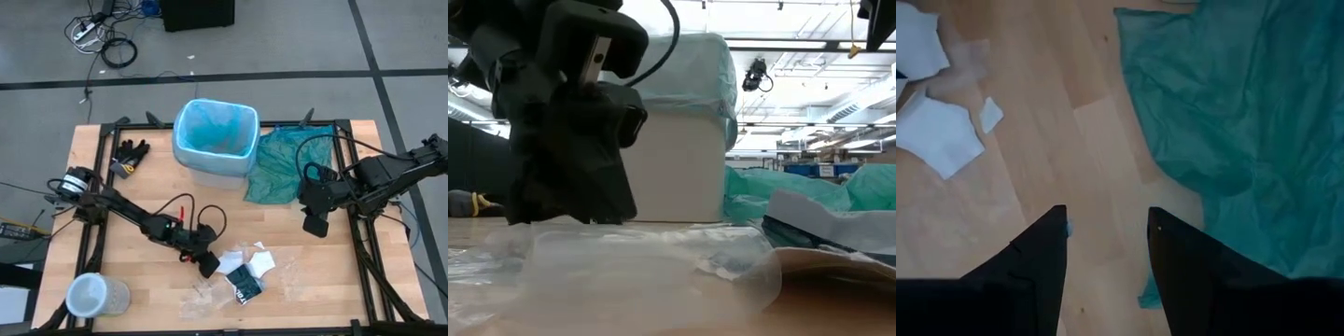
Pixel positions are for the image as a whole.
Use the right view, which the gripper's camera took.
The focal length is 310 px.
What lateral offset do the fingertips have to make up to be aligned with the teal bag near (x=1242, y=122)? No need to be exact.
Around 0.15 metres to the right.
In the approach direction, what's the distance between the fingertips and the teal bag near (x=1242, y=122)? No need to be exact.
0.20 metres or so.
